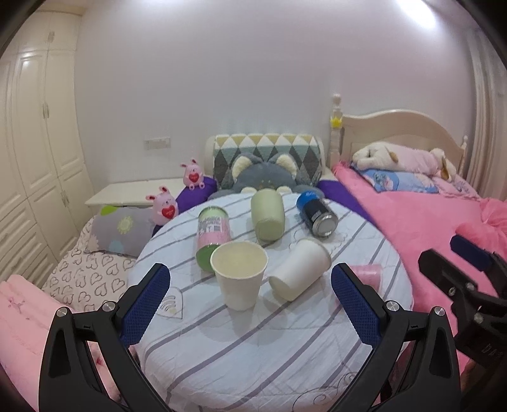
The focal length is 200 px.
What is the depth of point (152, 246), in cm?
38.4
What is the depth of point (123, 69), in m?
0.97
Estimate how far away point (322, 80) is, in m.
1.00
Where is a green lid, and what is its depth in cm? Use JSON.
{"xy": [203, 256], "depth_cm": 30.3}
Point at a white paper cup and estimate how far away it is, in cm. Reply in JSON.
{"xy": [238, 263], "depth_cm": 24.6}
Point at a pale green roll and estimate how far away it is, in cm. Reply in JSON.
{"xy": [268, 213], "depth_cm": 38.7}
